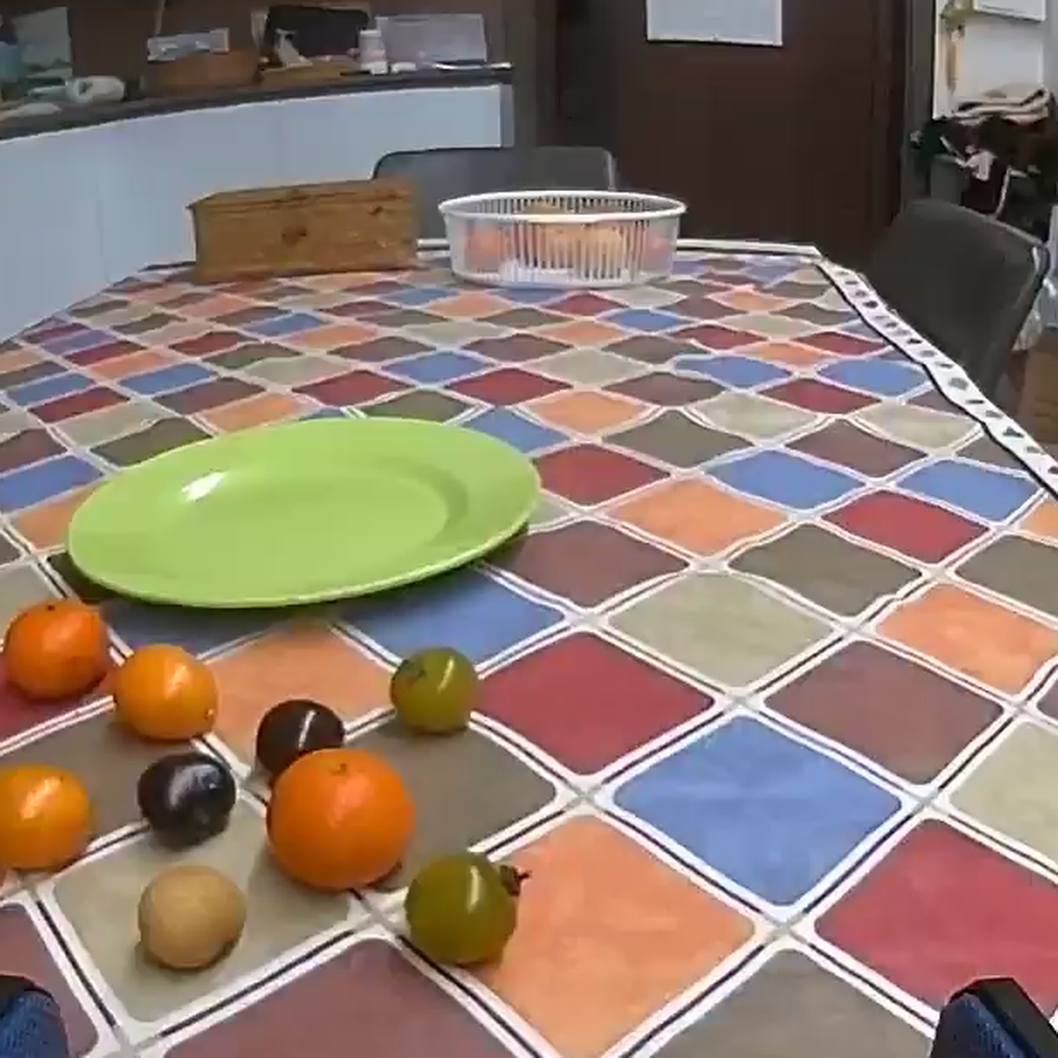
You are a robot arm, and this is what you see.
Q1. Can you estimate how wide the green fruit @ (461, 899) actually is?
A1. The green fruit @ (461, 899): about 2.8 centimeters.

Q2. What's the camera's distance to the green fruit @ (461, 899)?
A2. The green fruit @ (461, 899) sits about 25.0 centimeters away.

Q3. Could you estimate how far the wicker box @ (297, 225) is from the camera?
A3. About 110.0 centimeters.

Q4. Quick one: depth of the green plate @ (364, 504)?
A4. I'd estimate 50.3 centimeters.

